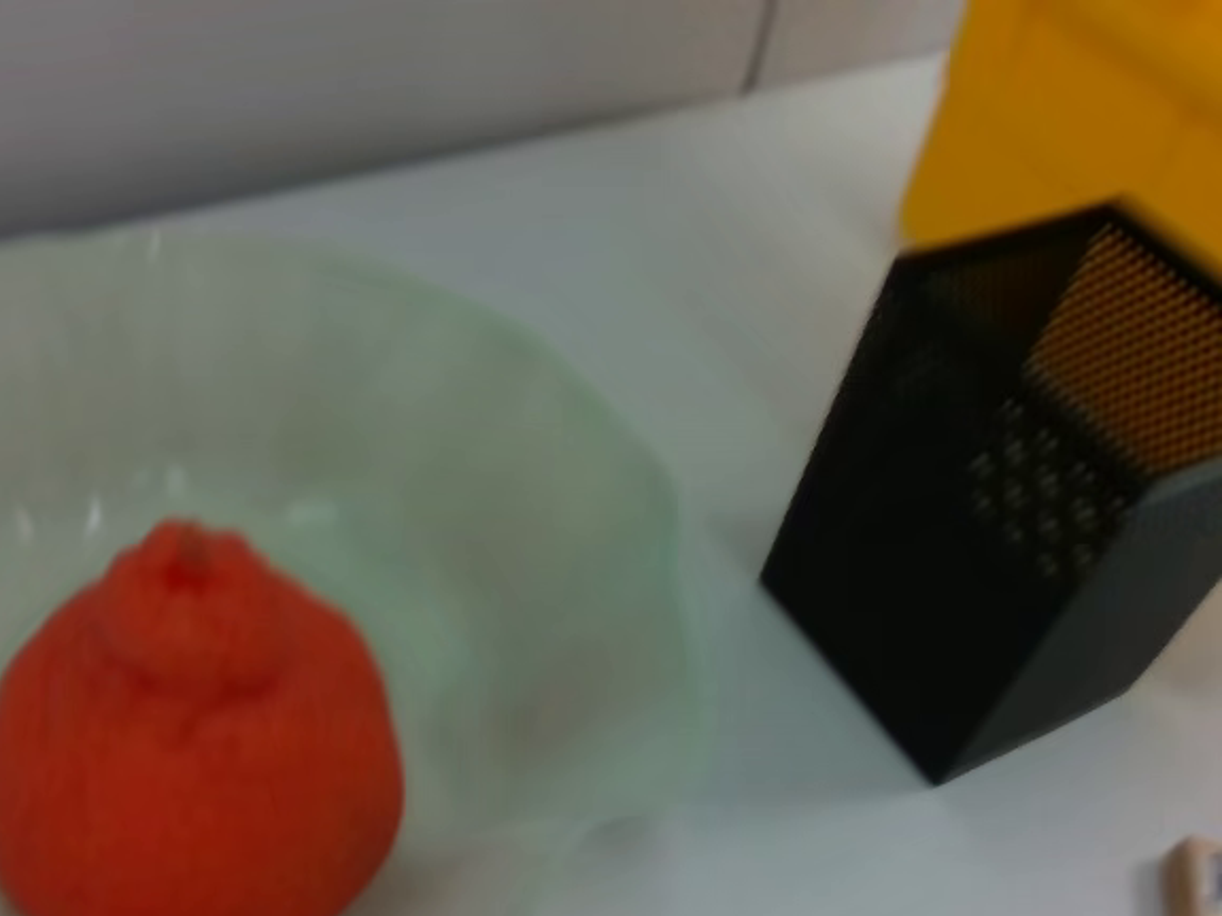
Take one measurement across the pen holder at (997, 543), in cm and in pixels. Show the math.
Physical size ≈ 13.4 cm
Edges: (911, 758), (1141, 223)
Size in the image = √((1141 - 911)² + (758 - 223)²) = 582 px
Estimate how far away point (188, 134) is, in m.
0.413
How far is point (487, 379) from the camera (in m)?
0.324
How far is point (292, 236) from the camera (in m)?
0.420
